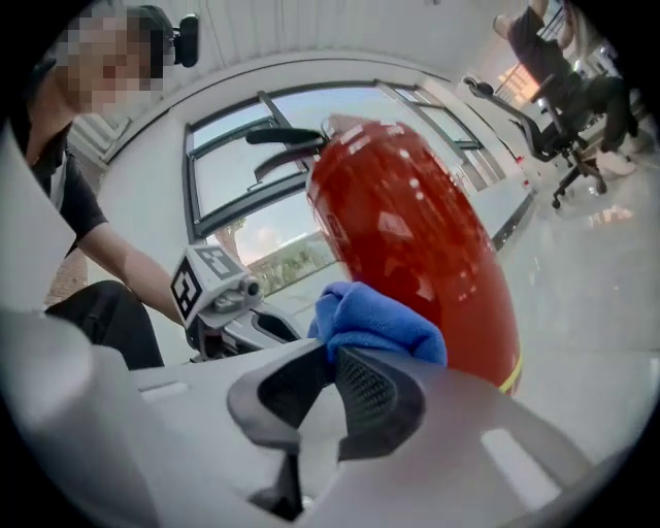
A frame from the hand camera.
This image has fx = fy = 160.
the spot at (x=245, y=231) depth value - 94.4 centimetres
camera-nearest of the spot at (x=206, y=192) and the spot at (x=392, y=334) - the spot at (x=392, y=334)
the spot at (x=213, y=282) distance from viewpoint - 13.7 centimetres
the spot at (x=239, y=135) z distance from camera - 102.6 centimetres
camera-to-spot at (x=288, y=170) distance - 99.7 centimetres
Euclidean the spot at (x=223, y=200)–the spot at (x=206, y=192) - 20.1 centimetres
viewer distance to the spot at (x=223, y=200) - 92.8 centimetres
